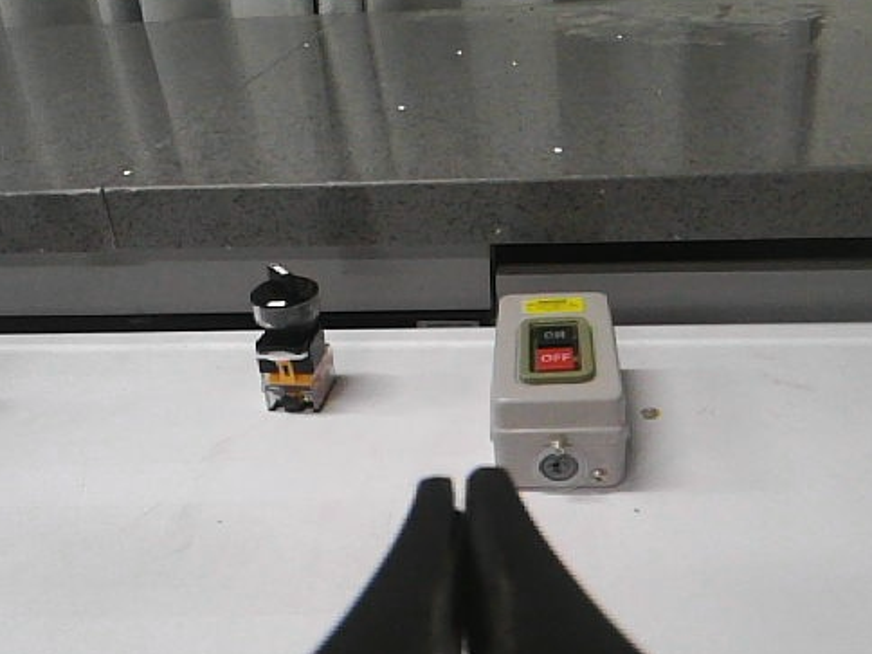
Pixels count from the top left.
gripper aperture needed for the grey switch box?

My estimate is 55 millimetres.

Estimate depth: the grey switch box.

Estimated at 377 millimetres.

